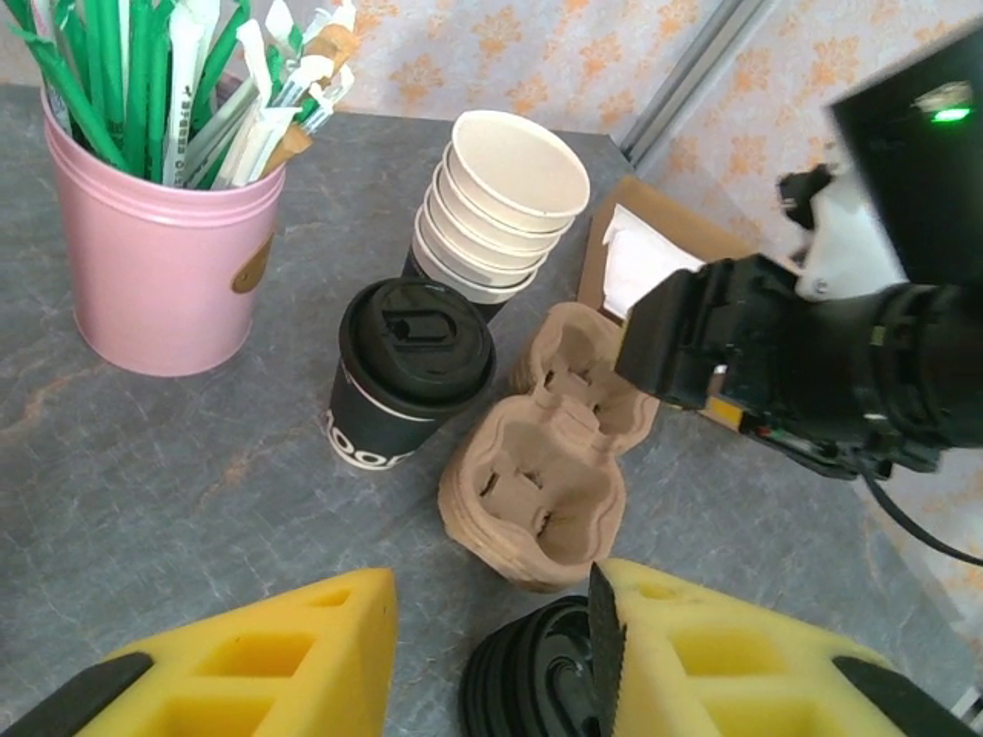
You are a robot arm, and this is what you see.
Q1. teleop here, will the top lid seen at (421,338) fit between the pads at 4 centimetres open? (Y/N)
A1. N

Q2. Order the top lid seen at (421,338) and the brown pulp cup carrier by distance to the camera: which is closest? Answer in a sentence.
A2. The top lid is closer.

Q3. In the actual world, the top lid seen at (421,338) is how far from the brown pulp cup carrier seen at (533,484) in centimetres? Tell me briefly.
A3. 14.4 centimetres or so.

